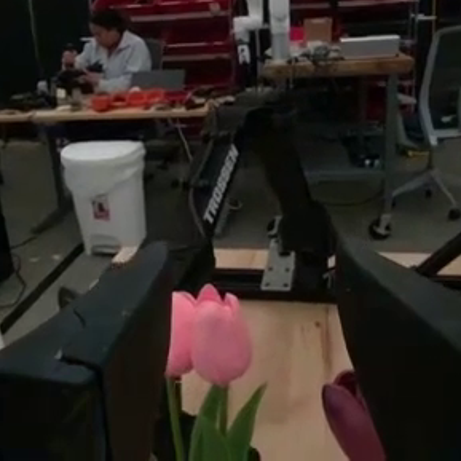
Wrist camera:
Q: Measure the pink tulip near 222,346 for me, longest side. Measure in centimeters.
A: approximately 4.5 cm
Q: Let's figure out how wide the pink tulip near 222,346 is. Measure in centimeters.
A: approximately 2.9 cm
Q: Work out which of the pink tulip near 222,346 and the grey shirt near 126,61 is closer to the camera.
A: the pink tulip
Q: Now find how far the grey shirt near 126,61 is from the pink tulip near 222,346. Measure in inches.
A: approximately 131.9 in
